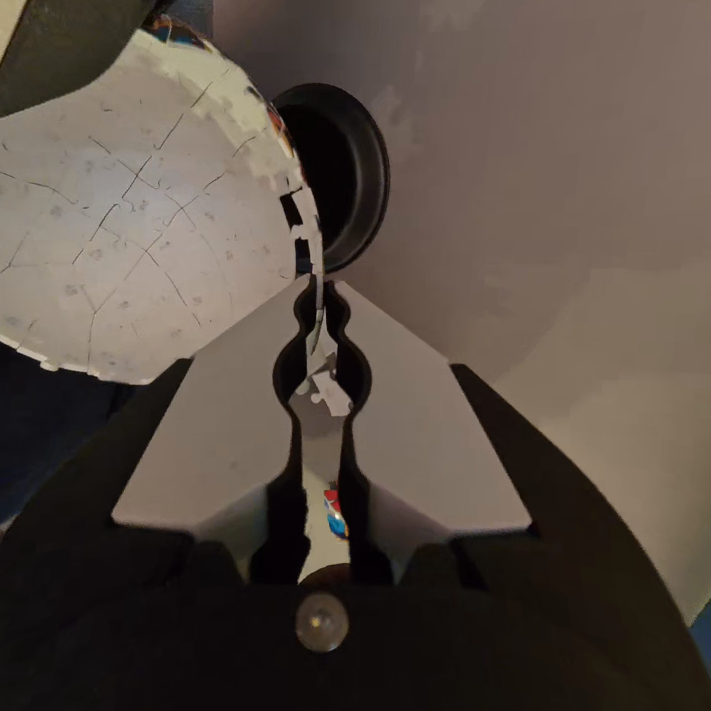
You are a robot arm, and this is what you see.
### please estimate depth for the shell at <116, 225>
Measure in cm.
Estimated at 18.0 centimetres.

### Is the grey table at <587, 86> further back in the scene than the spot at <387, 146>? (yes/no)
No

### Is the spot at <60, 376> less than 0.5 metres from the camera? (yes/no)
Yes

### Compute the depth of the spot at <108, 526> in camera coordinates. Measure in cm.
About 6.2 centimetres.

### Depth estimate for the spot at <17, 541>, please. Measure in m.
Close to 0.059 metres.

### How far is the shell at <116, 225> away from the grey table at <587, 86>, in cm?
Around 19.1 centimetres, point to point.

